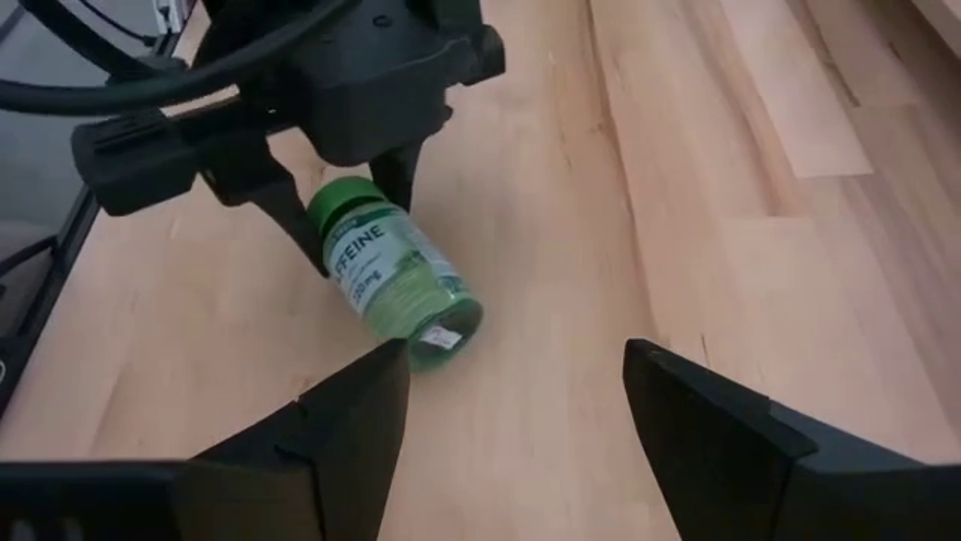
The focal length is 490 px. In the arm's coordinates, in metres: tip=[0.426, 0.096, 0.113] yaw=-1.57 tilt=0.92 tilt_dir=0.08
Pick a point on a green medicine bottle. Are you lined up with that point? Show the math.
Green medicine bottle: pixel (395, 277)
Spot straight below the gripper: (533, 463)
Offset right in the image ~ -0.054 m
Offset up in the image ~ 0.068 m
Image right, in the arm's axes = (cos(yaw), sin(yaw)) = (cos(-1.57), sin(-1.57)) = (0.001, -1.000)
Image up, in the arm's axes = (-sin(yaw), cos(yaw)) = (1.000, 0.001)
Move = offset right * image right + offset up * image up = -0.054 * (0.001, -1.000) + 0.068 * (1.000, 0.001) = (0.068, 0.054) m
New position = tip + move = (0.426, 0.096) + (0.068, 0.054) = (0.494, 0.150) m
Distance to move = sqrt(0.068**2 + 0.054**2) = 0.087 m
Lined up (within 0.02 m)? 0.087 >= 0.02, so no
